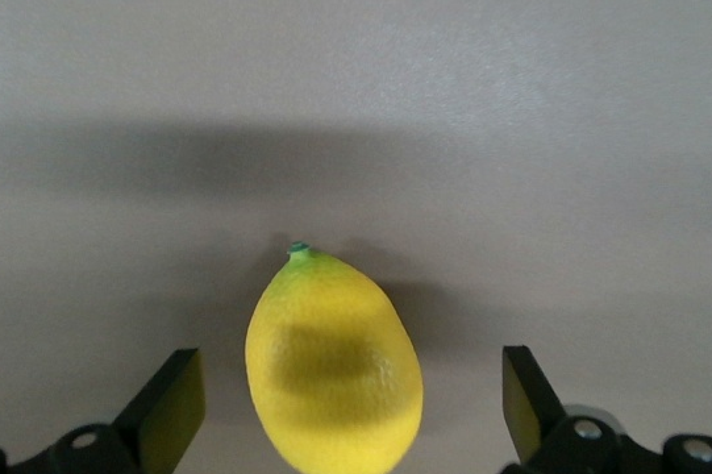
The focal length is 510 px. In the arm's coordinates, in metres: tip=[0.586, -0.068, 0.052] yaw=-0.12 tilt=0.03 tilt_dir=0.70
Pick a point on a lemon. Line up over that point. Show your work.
Lemon: at (336, 369)
Where the gripper would land: (354, 343)
Error right in the image ≈ -0.006 m
Error up in the image ≈ -0.007 m
Image right, in the arm's axes = (cos(yaw), sin(yaw)) = (cos(-0.12), sin(-0.12)) = (0.993, -0.120)
Image up, in the arm's axes = (-sin(yaw), cos(yaw)) = (0.120, 0.993)
Move = error right * image right + error up * image up = -0.006 * (0.993, -0.120) + (-0.007) * (0.120, 0.993) = (-0.007, -0.006) m
Goal = tip + move = (0.586, -0.068) + (-0.007, -0.006) = (0.579, -0.074) m
Distance to move = sqrt((-0.007)^2 + (-0.006)^2) = 0.009 m
Lined up before the move (within 0.02 m)? 0.009 < 0.02, so yes
